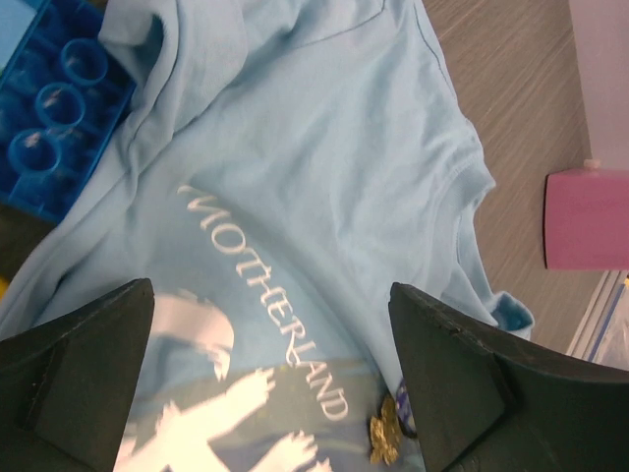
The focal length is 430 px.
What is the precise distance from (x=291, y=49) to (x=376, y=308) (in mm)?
146

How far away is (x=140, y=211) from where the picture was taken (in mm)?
150

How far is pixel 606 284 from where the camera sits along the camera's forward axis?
1.844ft

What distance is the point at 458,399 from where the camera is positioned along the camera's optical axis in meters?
0.10

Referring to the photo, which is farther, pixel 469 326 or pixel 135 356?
pixel 135 356

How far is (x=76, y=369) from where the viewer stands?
0.09 m

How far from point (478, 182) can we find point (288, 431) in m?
0.20

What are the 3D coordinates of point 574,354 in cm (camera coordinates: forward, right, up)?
(50.4, 29.3, -13.4)

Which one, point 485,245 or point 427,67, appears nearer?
point 427,67

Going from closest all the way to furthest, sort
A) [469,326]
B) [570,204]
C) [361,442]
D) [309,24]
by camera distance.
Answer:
[469,326]
[309,24]
[361,442]
[570,204]

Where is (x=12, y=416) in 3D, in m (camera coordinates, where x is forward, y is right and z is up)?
(0.065, -0.050, -0.030)

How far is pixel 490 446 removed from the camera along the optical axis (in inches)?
3.26

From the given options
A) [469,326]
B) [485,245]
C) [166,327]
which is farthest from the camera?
[485,245]

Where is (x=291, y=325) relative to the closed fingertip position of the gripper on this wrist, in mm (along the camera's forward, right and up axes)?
(64, 5, -26)

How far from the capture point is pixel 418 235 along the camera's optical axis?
0.874ft

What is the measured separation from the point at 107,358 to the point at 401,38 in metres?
0.23

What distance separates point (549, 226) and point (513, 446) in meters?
0.39

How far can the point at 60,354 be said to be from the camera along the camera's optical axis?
0.08 meters

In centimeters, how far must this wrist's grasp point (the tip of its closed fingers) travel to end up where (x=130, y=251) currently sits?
5.3

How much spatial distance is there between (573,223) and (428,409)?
36.1 centimetres

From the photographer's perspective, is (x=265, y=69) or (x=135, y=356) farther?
(x=265, y=69)

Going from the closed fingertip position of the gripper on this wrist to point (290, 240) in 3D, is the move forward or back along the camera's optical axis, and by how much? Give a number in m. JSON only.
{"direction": "forward", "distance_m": 0.059}

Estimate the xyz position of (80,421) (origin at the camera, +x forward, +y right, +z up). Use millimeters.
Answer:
(89, -52, -41)

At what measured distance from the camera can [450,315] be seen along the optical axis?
11.2 cm

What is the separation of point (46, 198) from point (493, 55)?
0.33 m

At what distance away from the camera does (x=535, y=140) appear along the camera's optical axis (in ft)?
1.29

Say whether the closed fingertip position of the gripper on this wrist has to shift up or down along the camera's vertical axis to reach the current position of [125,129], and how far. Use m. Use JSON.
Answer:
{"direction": "up", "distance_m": 0.053}
